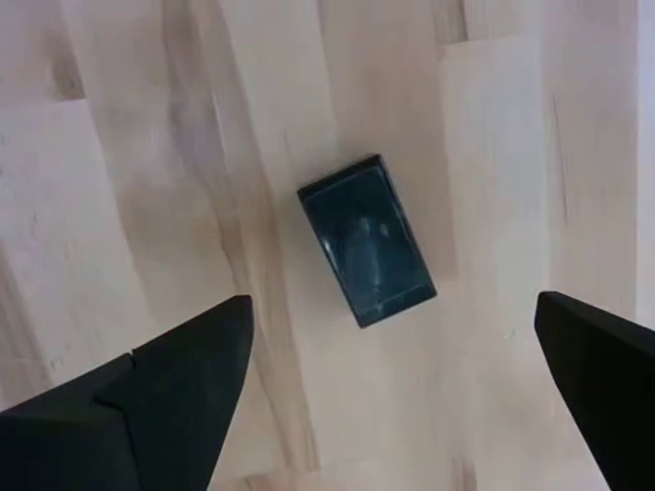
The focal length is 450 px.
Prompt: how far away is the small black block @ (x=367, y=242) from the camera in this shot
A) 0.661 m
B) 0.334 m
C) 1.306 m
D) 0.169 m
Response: D

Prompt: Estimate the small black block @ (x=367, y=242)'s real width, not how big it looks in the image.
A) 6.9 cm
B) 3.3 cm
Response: B

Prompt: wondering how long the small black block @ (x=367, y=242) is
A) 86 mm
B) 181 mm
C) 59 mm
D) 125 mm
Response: C

